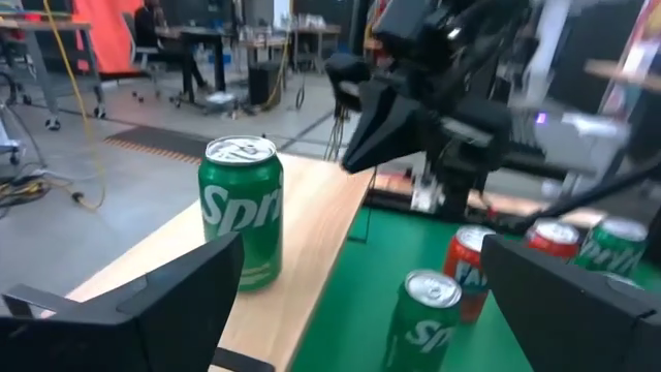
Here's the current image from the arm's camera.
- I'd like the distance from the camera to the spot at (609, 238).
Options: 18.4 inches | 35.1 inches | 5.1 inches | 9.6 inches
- 18.4 inches
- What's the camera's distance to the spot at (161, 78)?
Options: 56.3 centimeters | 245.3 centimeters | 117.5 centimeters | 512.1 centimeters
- 512.1 centimeters
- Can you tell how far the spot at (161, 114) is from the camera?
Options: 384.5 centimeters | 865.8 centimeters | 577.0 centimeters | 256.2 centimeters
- 384.5 centimeters
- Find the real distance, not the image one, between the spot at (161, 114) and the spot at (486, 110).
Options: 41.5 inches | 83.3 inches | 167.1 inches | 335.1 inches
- 167.1 inches
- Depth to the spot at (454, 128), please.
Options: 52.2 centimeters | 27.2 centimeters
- 27.2 centimeters
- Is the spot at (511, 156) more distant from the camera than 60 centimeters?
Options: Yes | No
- Yes
